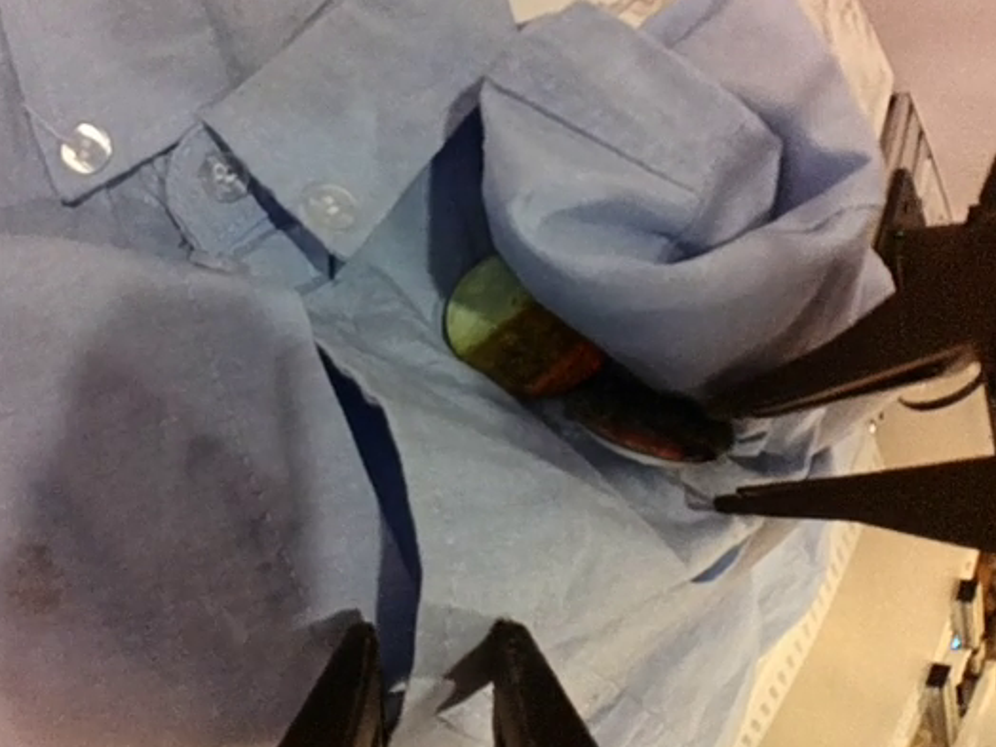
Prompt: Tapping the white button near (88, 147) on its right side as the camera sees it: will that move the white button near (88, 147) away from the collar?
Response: yes

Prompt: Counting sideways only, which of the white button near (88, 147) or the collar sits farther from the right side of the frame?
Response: the white button

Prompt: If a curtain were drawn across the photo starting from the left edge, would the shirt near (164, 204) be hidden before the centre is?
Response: yes

